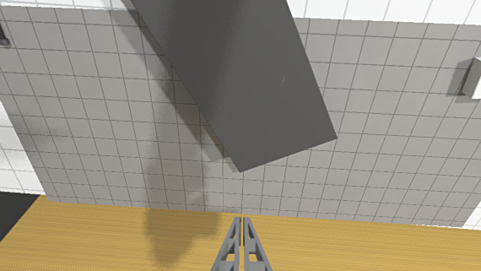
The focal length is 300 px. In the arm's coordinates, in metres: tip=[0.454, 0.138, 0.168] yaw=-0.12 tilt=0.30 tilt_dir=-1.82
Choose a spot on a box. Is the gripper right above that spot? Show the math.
Box: at (243, 73)
Spot straight below the gripper: (249, 88)
Gap right in the image ≈ -0.006 m
Gap up in the image ≈ 0.016 m
Image right, in the arm's axes = (cos(yaw), sin(yaw)) = (cos(-0.12), sin(-0.12)) = (0.993, -0.120)
Image up, in the arm's axes = (-sin(yaw), cos(yaw)) = (0.120, 0.993)
Move = gap right * image right + gap up * image up = -0.006 * (0.993, -0.120) + 0.016 * (0.120, 0.993) = (-0.004, 0.017) m
Target = tip + move = (0.454, 0.138) + (-0.004, 0.017) = (0.450, 0.155) m
Distance to move = sqrt((-0.004)^2 + 0.017^2) = 0.017 m
Lined up (within 0.02 m)? 0.017 < 0.02, so yes
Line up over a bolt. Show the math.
Bolt: at (0, 32)
Spot straight below the gripper: (249, 88)
Gap right in the image ≈ -0.258 m
Gap up in the image ≈ 0.042 m
Image right, in the arm's axes = (cos(yaw), sin(yaw)) = (cos(-0.12), sin(-0.12)) = (0.993, -0.120)
Image up, in the arm's axes = (-sin(yaw), cos(yaw)) = (0.120, 0.993)
Move = gap right * image right + gap up * image up = -0.258 * (0.993, -0.120) + 0.042 * (0.120, 0.993) = (-0.251, 0.073) m
Target = tip + move = (0.454, 0.138) + (-0.251, 0.073) = (0.203, 0.211) m
Distance to move = sqrt((-0.251)^2 + 0.073^2) = 0.261 m
Lined up before the move (within 0.02 m)? 0.261 >= 0.02, so no
